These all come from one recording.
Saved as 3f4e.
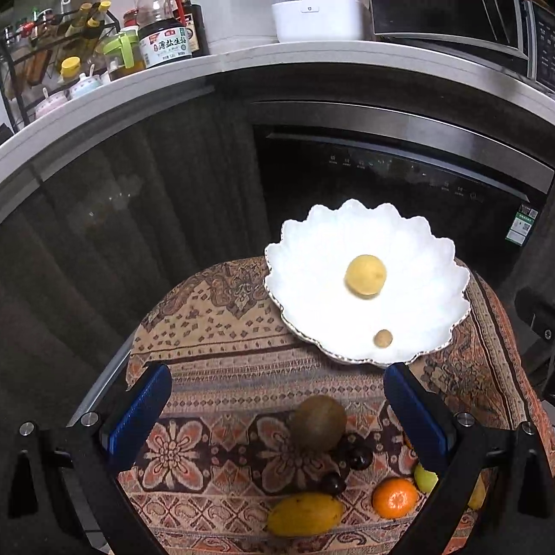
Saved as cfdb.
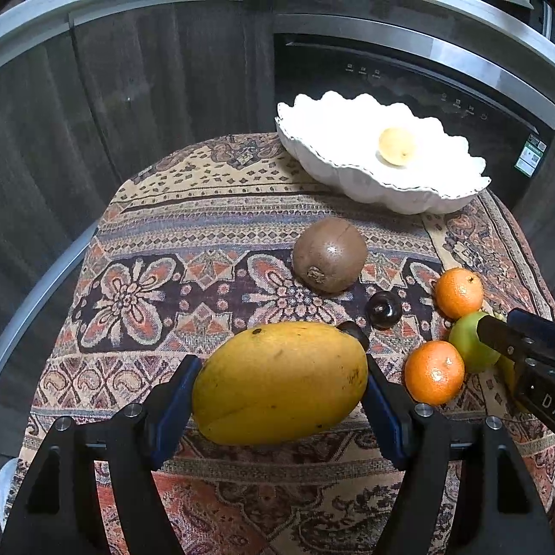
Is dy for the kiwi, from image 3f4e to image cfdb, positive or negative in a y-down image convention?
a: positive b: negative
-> b
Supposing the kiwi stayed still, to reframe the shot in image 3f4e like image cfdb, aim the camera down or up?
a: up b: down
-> b
